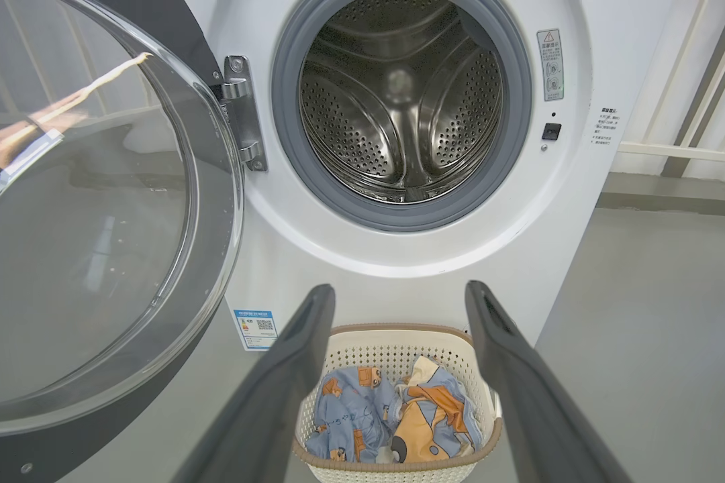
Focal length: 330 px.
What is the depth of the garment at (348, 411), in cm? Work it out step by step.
Physical size ≈ 12.5 cm
Opposite edges: (315, 404), (398, 424)
Apparent size = √((398 - 315)² + (424 - 404)²) = 85 px
Depth = focal length × physical size / apparent size = 330 × 12.5 / 85 = 48.5 cm
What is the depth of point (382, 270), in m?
0.522
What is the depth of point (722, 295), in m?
0.859
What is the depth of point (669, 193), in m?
1.294
